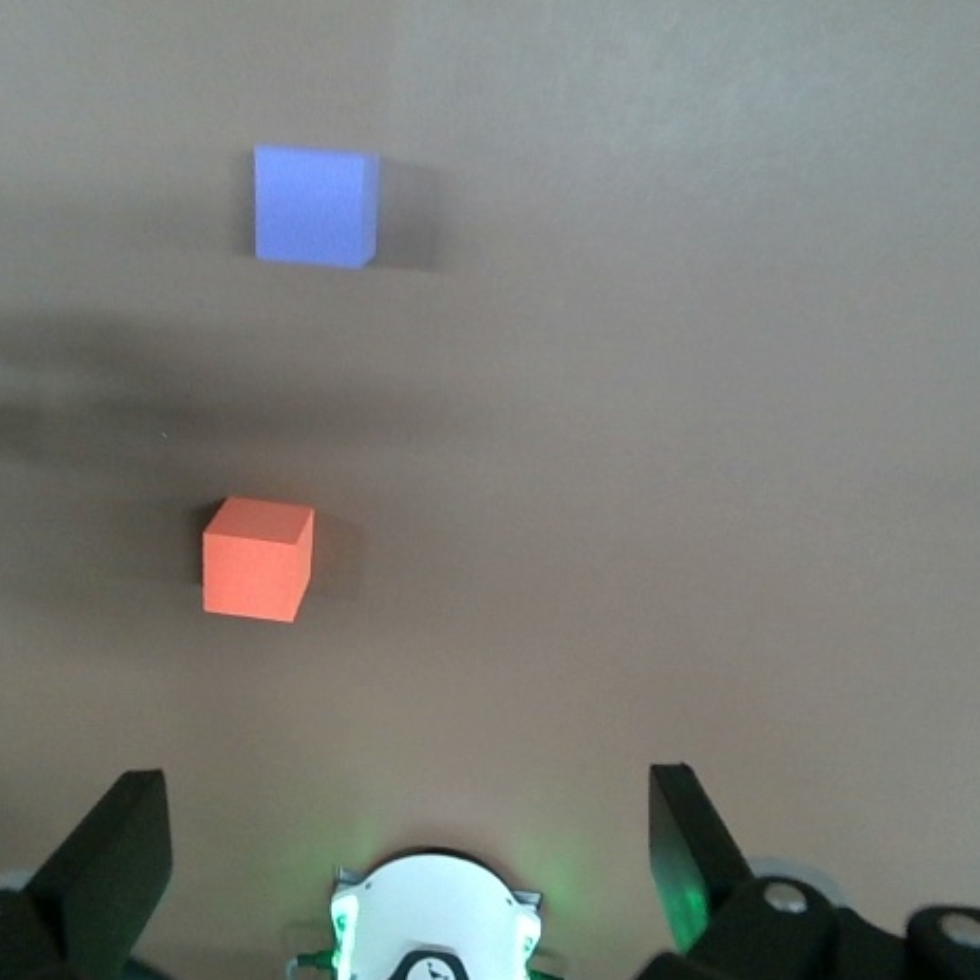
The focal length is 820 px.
Lateral shift needed to align the end effector with the orange block seen at <258, 541> in millimetres?
In the left-right direction, the orange block seen at <258, 541> is displaced from the claw by 120 mm left.
how much do i slide the jaws over and up or down so they're lined up on the blue block seen at <315, 193>
In millimetres, please.
The lateral and vertical move bringing the gripper in line with the blue block seen at <315, 193> is 68 mm left and 185 mm up.
Along the line the hand is pointing, how far ahead of the fingertips does the orange block seen at <258, 541> lie in millimetres?
Projected onto the approach axis, the distance from the fingertips to the orange block seen at <258, 541> comes to 375 mm.
